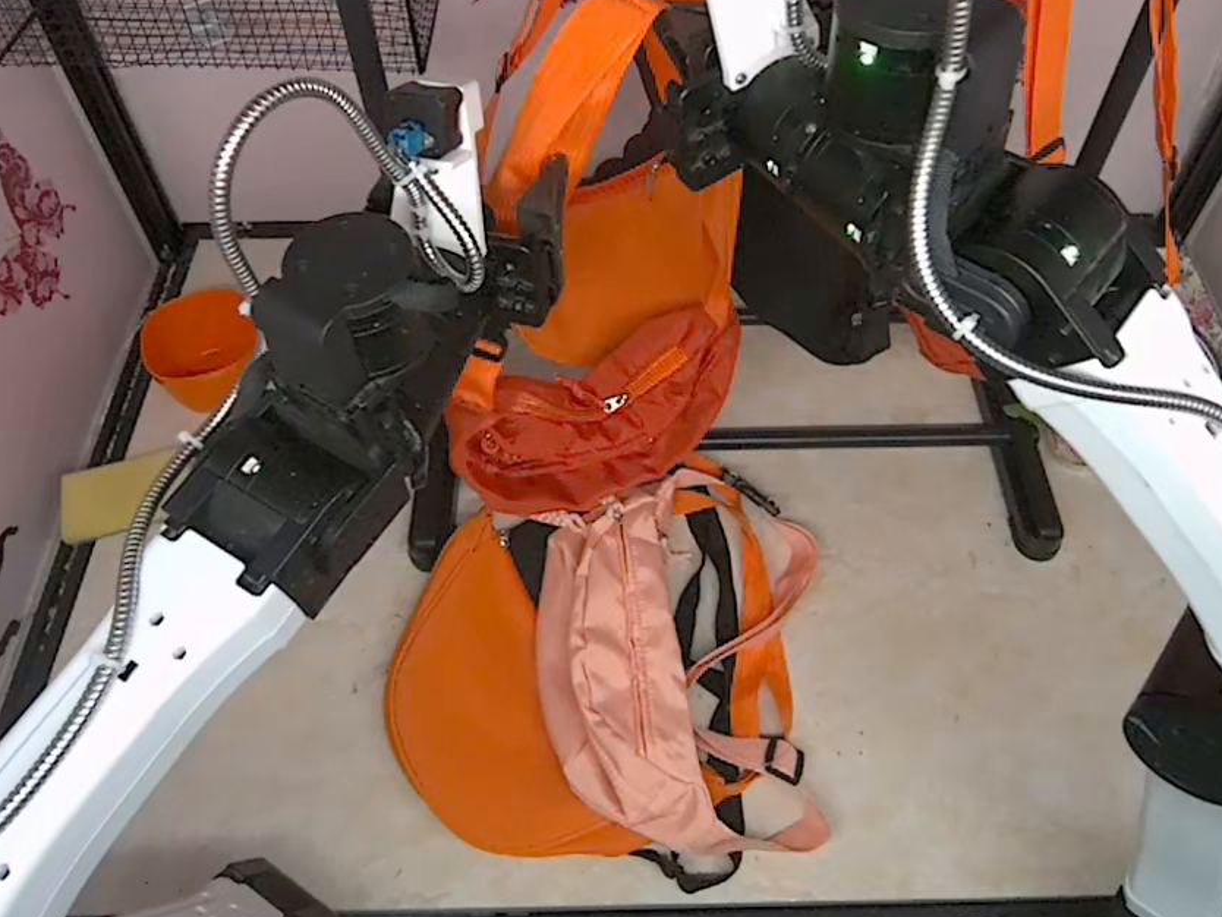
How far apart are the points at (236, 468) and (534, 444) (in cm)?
32.1
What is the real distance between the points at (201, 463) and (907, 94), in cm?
35.2
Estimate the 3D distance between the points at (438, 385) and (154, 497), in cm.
13.6
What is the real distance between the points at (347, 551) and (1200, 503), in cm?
36.1
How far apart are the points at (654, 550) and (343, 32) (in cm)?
48.3
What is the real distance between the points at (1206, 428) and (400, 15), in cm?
66.5
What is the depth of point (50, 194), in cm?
103.9
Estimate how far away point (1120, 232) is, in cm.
43.4
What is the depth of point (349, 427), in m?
0.472
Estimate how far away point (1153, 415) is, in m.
0.421
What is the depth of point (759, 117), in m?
0.489
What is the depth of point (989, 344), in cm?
41.9
